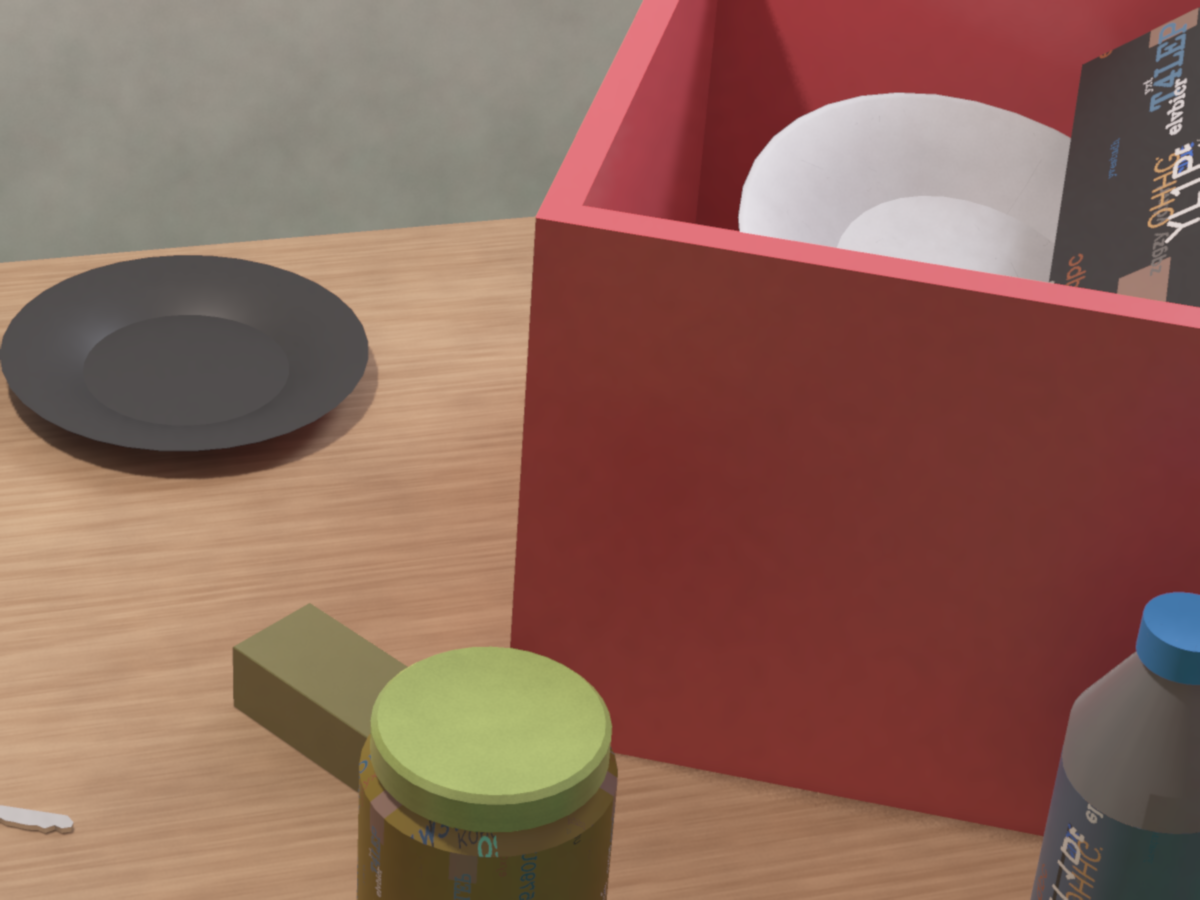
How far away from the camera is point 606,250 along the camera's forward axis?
2.877ft

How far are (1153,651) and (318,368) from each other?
1.530ft

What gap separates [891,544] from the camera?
0.916m

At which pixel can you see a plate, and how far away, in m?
(184, 352), 1.192 m

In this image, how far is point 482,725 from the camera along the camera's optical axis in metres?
0.819

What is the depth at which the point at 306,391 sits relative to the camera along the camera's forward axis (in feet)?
3.809

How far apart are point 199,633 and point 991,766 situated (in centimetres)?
30.8

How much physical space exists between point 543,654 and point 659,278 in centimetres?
16.8

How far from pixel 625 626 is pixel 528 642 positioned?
38 millimetres

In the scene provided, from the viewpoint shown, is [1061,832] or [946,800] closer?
[1061,832]

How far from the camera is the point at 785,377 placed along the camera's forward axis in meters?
0.889

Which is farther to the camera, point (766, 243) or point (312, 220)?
point (312, 220)

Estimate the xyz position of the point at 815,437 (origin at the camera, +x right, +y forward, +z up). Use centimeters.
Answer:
(7.2, 89.9, 0.4)

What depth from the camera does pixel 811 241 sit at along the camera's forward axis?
1.029 m

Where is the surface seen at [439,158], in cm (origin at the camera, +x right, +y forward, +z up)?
(-9.2, 152.9, 16.6)

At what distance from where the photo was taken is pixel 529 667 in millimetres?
844

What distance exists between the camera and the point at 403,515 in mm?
1108

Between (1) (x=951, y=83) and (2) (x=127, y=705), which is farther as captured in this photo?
(1) (x=951, y=83)
